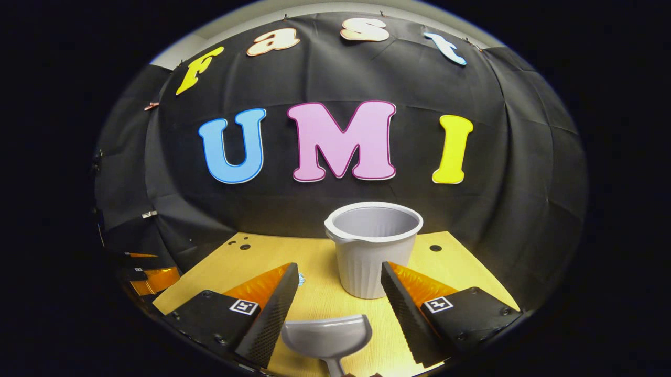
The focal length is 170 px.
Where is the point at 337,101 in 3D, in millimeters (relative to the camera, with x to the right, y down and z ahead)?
(5, -374, 521)

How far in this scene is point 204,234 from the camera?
2.137ft

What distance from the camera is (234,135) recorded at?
1.819ft

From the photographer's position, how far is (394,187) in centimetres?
61.3

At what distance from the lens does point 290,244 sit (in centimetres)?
70.5

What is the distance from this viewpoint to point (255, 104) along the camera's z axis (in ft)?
1.704

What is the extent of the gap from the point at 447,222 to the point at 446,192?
0.172 m

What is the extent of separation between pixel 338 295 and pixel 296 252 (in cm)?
30.0

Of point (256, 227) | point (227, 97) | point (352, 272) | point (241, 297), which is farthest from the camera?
point (256, 227)

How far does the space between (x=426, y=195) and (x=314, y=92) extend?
0.629 m

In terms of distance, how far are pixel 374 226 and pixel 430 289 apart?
433 mm

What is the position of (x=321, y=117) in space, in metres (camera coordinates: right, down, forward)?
(-0.054, -0.304, 0.537)

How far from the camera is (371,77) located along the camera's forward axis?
0.476 m

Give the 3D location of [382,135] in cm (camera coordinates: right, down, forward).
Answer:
(16.4, -23.1, 54.8)

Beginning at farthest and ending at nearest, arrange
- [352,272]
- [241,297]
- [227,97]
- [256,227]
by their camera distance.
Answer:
[256,227], [227,97], [352,272], [241,297]

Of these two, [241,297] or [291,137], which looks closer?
[241,297]

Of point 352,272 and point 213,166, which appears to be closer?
point 352,272

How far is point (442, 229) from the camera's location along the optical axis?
0.661 meters

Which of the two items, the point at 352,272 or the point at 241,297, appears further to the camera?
the point at 352,272

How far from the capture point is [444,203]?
24.27 inches

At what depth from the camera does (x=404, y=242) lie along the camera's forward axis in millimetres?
307

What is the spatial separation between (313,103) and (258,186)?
432mm

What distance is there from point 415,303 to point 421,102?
27.18 inches
